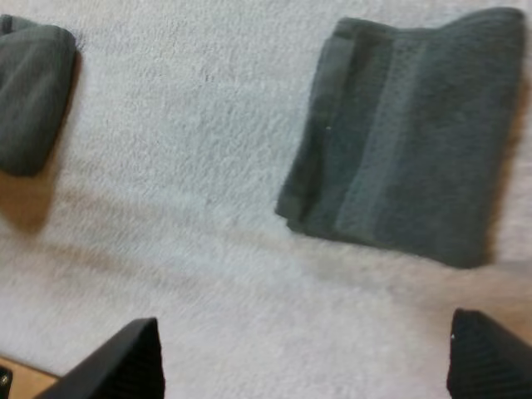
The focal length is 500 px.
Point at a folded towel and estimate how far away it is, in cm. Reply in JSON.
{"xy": [407, 133], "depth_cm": 32.2}
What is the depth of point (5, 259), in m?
0.48
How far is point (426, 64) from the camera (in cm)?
32.6
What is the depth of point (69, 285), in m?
0.44
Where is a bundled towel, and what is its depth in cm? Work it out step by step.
Location: (33, 95)
Edge pixels: (39, 24), (39, 171)
Size in the image = 171 − 24 = 147 px
Real size ≈ 13.6 cm
Distance = focal length × real size ÷ size in the image = 500 × 13.6 ÷ 147 = 46.3 cm
